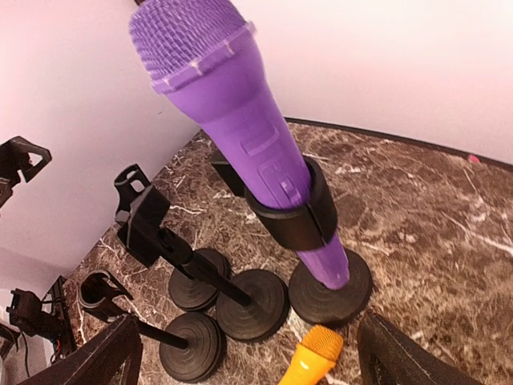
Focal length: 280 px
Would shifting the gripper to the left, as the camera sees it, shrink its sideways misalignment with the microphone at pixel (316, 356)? no
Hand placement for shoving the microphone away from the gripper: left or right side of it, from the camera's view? left
